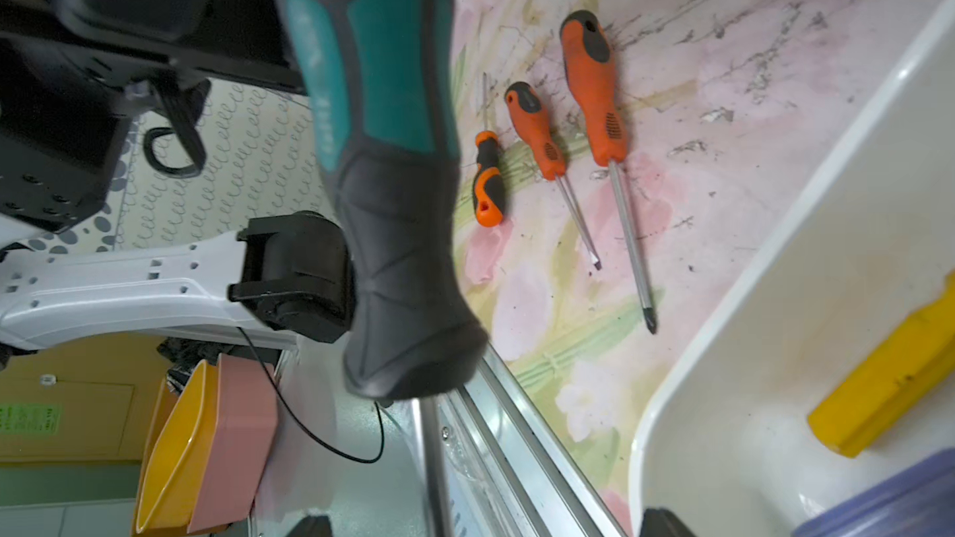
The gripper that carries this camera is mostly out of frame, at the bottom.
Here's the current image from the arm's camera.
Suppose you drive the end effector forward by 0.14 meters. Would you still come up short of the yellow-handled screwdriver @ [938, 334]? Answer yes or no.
No
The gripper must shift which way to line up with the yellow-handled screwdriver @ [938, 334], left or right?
Right
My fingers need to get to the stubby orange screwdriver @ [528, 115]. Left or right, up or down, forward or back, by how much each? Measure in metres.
Right 0.03 meters, up 0.05 meters, forward 0.27 meters
